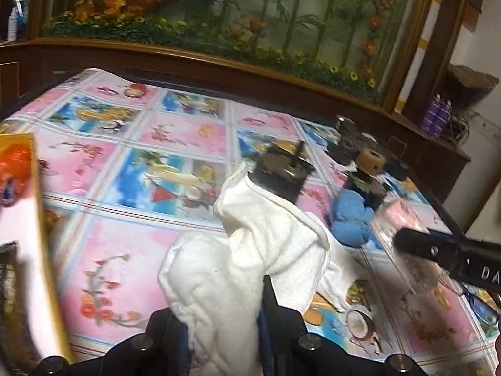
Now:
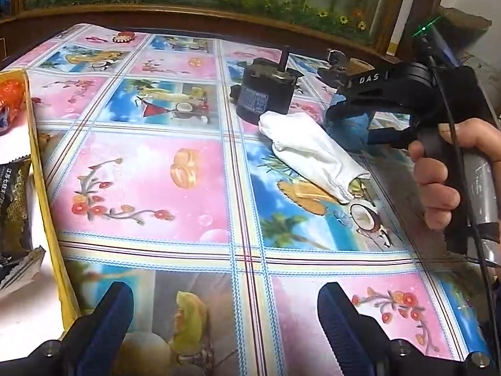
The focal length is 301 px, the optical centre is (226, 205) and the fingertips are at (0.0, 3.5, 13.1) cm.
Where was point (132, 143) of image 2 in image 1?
[139, 235]
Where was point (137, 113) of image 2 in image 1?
[145, 197]
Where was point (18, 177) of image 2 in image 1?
[9, 271]
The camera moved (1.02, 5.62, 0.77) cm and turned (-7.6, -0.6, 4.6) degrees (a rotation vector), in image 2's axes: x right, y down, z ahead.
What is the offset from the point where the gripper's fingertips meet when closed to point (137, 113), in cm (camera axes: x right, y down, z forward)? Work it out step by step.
Match in image 1: (145, 197)
Lens distortion: too large to triangulate
Estimated depth ≈ 30.5 cm
Right of the camera ≈ -9.6 cm
Down from the camera ≈ -9.9 cm
Offset = (right, down, depth) - fingertips = (-9.6, -9.9, 30.5) - (0.0, 3.5, 13.1) = (-9.6, -13.4, 17.4) cm
If I closed now, would that point be between the fingertips? no
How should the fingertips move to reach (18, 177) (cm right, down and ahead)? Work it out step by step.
Match in image 1: (9, 271)
Lens distortion: too large to triangulate
Estimated depth ≈ 16.9 cm
Right of the camera ≈ -14.1 cm
Down from the camera ≈ -1.9 cm
Offset = (right, down, depth) - fingertips = (-14.1, -1.9, 16.9) - (0.0, 3.5, 13.1) = (-14.1, -5.4, 3.8) cm
If I closed now, would that point be between the fingertips? no
